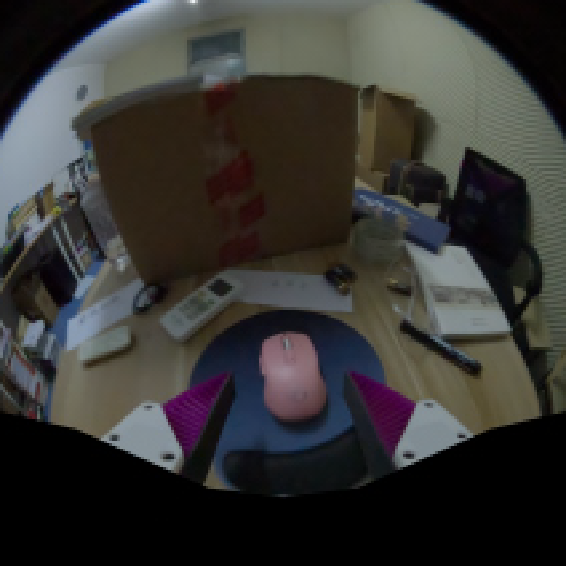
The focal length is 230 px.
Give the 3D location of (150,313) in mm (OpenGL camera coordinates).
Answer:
(-221, -51, -344)

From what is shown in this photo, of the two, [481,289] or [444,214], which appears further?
[444,214]

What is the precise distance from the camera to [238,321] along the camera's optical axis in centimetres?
32.0

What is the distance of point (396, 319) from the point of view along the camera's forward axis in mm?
315

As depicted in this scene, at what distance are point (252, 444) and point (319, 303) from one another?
0.22 m

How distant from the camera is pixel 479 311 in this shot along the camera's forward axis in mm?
282

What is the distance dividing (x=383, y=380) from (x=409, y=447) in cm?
20.0

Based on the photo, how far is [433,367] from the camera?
9.71 inches

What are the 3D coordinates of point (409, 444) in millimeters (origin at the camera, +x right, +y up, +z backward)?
(49, -63, -63)

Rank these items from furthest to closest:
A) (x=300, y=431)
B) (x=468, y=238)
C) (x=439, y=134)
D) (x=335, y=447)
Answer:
(x=439, y=134) → (x=468, y=238) → (x=300, y=431) → (x=335, y=447)

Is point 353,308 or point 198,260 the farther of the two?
point 198,260

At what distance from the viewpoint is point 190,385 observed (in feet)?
0.81

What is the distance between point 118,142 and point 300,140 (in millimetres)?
273

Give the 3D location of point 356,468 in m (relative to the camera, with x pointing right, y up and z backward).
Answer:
(0.068, -0.171, -0.154)

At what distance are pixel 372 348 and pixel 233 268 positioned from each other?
0.27 metres

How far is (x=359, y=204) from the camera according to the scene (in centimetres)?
54.0

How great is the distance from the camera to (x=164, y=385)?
0.823 ft

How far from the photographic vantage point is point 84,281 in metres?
1.65

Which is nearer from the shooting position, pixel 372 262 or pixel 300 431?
pixel 300 431

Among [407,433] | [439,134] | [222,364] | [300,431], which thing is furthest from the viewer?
[439,134]

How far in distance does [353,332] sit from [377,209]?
364mm

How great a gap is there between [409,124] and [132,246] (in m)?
2.22

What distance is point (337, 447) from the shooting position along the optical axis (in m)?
0.18
